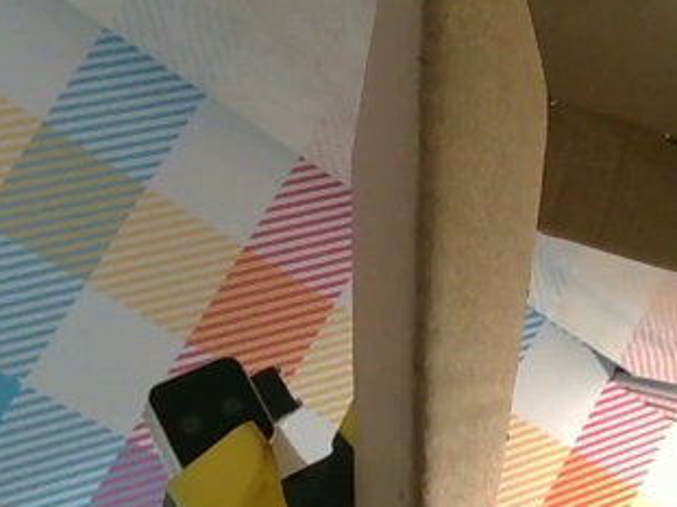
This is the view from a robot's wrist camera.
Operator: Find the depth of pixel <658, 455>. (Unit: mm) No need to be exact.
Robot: The camera is 790 millimetres from pixel <658, 455>.
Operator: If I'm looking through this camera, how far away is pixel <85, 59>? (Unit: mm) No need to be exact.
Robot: I'd estimate 665 millimetres.
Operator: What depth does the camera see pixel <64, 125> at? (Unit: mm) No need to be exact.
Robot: Somewhere near 661 millimetres.
